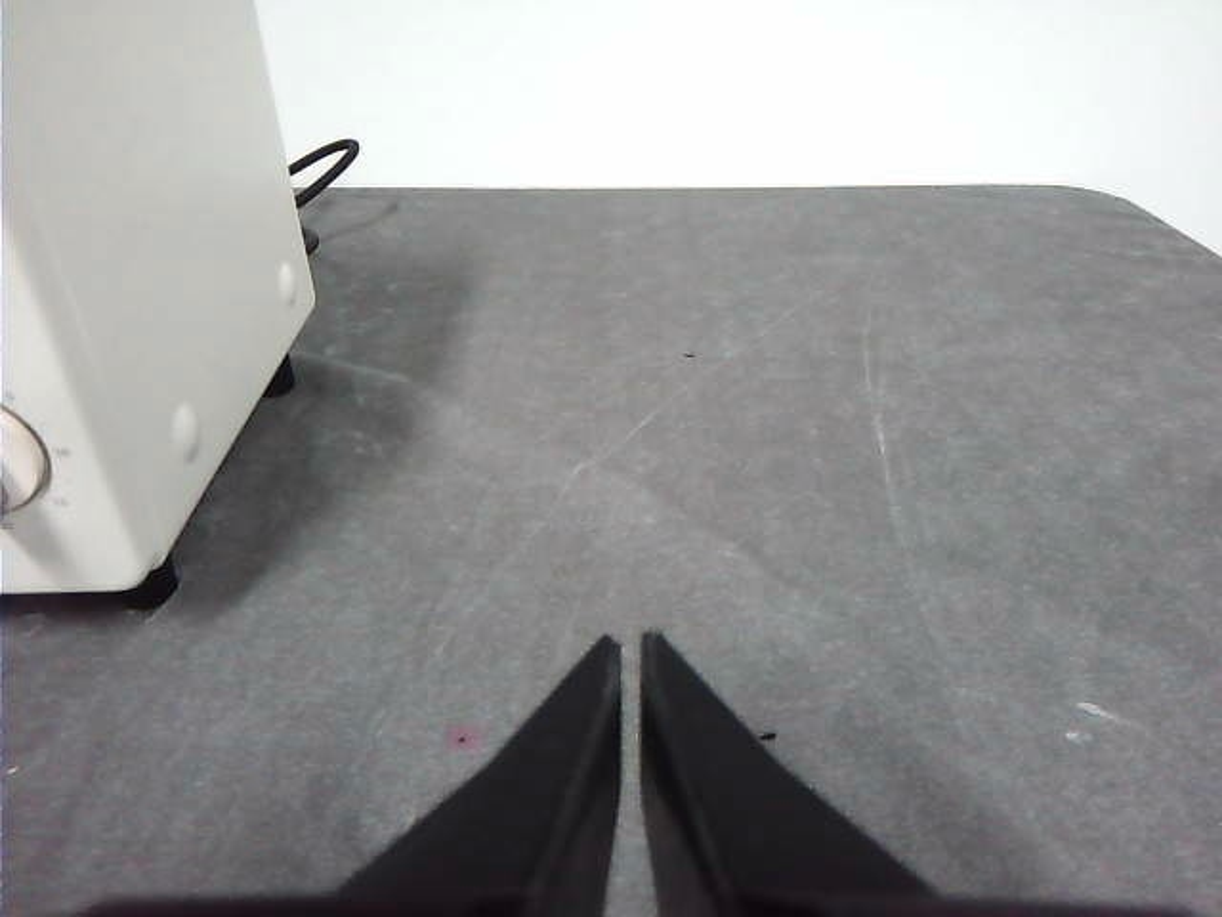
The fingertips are 11.0cm off the table.
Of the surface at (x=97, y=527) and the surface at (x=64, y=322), the surface at (x=97, y=527) is lower.
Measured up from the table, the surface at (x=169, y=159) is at 12.9cm.
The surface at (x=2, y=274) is 12.4cm above the table.
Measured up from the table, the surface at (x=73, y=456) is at 7.4cm.
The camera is 20.4cm above the table.
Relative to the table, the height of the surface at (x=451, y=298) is 0.0cm.
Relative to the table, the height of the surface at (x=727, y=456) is 0.0cm.
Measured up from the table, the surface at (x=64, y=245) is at 12.6cm.
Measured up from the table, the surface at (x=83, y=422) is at 8.3cm.
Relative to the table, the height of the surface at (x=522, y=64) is 8.9cm.
